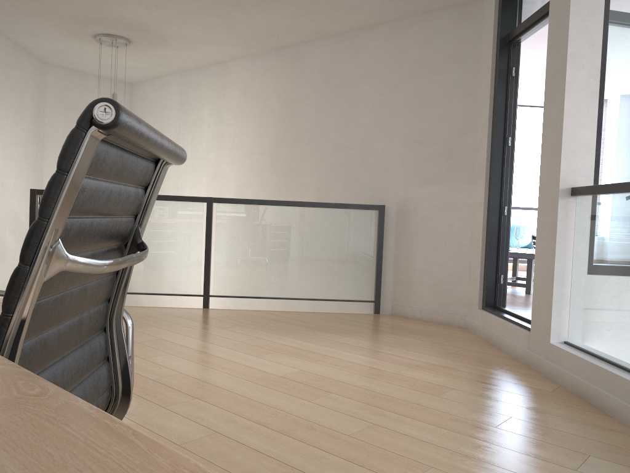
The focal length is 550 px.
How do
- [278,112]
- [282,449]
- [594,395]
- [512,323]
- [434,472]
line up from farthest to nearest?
1. [278,112]
2. [512,323]
3. [594,395]
4. [282,449]
5. [434,472]

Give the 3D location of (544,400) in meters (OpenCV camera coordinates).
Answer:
(1.15, 0.82, 2.74)

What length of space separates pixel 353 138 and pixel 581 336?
9.76ft

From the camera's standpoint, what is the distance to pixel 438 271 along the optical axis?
15.5ft

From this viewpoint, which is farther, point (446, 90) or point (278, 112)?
point (278, 112)

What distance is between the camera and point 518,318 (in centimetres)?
380

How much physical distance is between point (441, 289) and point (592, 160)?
6.14ft

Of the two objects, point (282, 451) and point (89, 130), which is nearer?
point (89, 130)

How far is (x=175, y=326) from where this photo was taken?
410 centimetres

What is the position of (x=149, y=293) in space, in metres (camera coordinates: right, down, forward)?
(-1.49, 0.51, 4.89)

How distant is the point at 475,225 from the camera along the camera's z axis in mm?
4424

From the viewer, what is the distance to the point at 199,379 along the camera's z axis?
9.25 feet

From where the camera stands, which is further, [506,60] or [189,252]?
[189,252]

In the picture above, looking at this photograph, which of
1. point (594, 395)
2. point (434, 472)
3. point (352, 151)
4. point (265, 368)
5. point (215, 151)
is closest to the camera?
point (434, 472)

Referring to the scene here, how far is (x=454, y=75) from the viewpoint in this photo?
4621mm

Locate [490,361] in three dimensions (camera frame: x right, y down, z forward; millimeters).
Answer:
(1117, 792, 3470)

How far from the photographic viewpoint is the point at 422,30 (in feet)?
15.8

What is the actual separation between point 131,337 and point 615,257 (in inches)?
97.2

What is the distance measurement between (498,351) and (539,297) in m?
0.62

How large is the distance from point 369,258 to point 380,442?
2965 mm

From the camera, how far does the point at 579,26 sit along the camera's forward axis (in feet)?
10.2

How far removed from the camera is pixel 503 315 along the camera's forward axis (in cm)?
391

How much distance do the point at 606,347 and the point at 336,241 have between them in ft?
8.59
